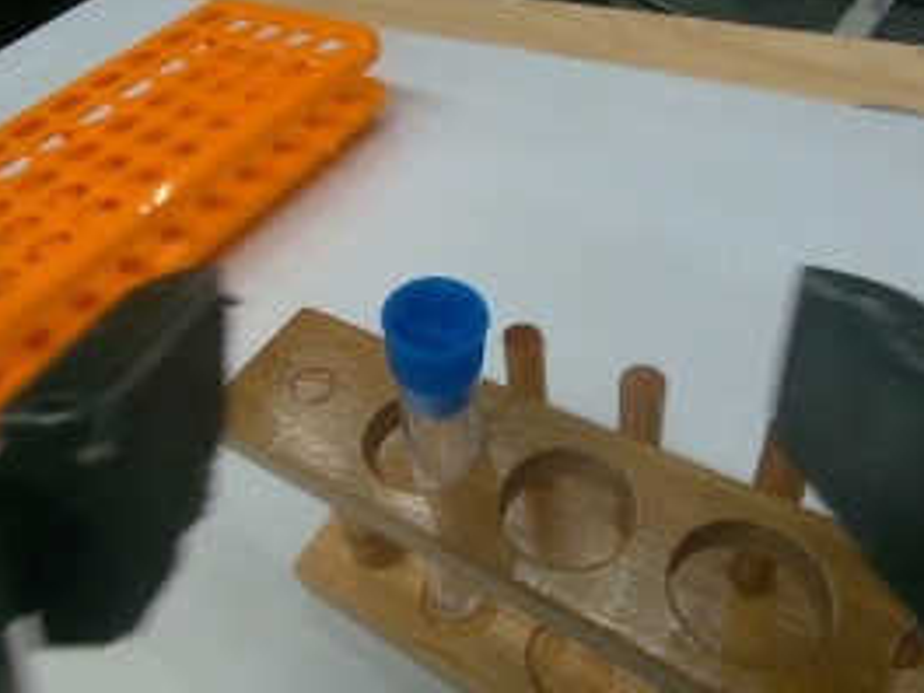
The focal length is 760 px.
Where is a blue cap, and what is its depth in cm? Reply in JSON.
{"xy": [435, 316], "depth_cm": 11.7}
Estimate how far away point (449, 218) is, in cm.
32.2
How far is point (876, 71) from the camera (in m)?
0.381
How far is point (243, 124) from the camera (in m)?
0.318
